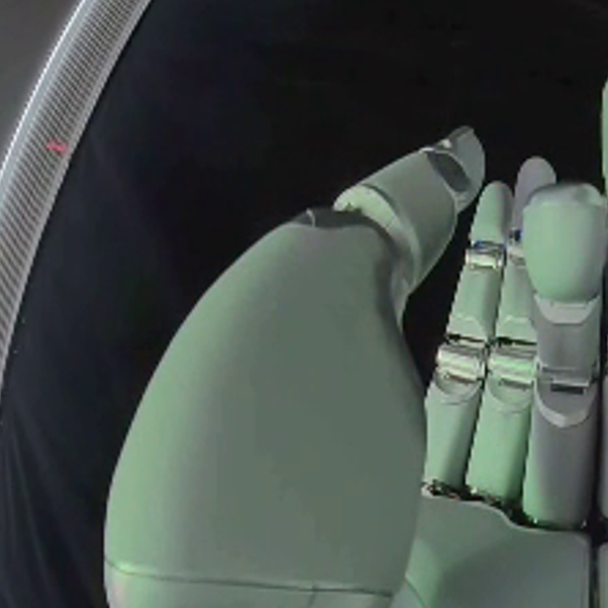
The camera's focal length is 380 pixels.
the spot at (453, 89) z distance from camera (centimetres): 57.2
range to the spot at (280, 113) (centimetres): 75.2
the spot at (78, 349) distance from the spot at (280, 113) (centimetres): 75.5
